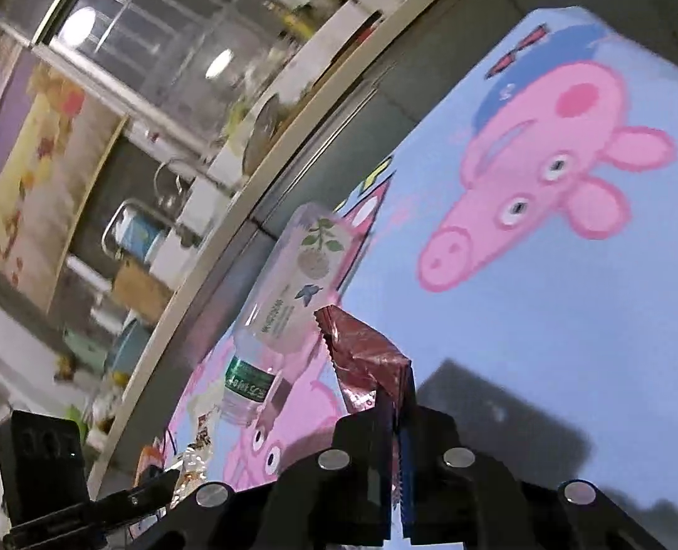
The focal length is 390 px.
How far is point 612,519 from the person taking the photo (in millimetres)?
49

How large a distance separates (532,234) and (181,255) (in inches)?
55.49

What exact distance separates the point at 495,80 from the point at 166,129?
1.389m

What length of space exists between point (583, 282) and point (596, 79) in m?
0.137

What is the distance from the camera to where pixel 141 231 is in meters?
1.366

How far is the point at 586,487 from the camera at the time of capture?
2.35 inches

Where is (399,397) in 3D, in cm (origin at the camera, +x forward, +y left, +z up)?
(11.4, -1.8, -3.8)

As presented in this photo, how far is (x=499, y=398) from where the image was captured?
0.132 m

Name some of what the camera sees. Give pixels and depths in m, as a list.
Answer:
- crinkled red foil wrapper (365, 359): 0.133 m
- cloth (668, 355): 0.080 m

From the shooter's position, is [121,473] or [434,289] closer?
[434,289]

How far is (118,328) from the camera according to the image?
158.8 centimetres

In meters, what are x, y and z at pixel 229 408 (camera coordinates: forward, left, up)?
(0.303, 0.095, -0.111)

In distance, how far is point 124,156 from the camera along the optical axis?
133.5cm

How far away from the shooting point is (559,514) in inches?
2.27

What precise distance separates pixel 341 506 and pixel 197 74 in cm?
165.5

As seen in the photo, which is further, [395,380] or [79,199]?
[79,199]

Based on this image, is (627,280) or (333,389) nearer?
(627,280)

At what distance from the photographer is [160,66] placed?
1319 millimetres
